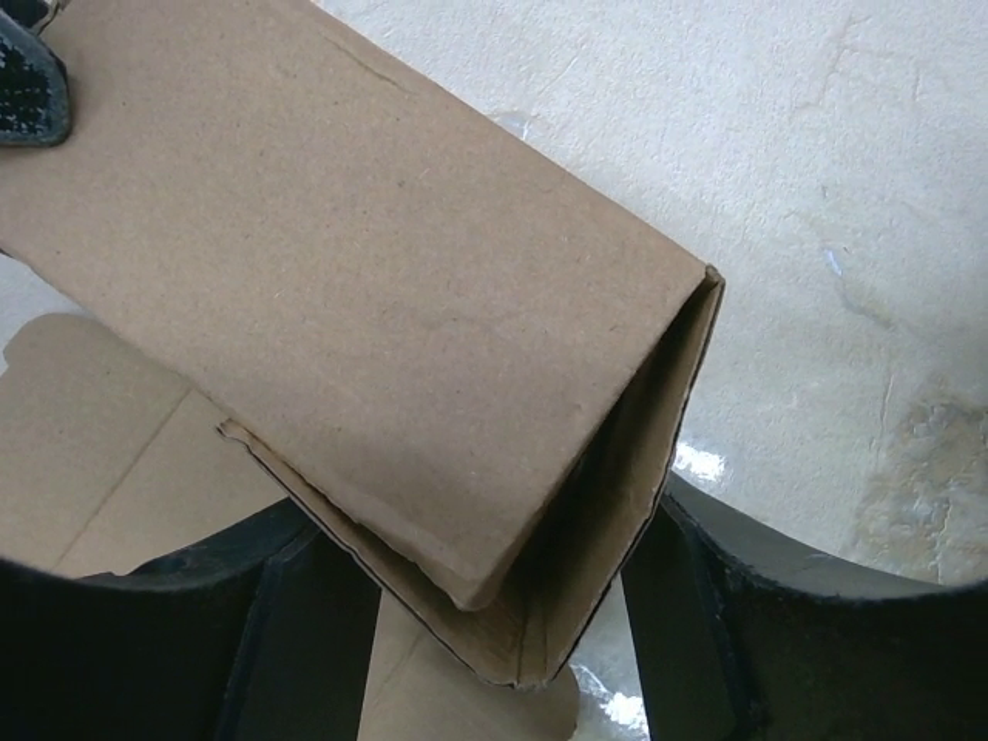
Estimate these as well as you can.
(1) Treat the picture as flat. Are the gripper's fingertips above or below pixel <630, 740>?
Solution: In the picture, the gripper's fingertips are above pixel <630, 740>.
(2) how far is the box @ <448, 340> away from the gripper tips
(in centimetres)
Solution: Estimated at 7.1cm.
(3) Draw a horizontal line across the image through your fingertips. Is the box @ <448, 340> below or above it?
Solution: In the image, the box @ <448, 340> is above the fingertips.
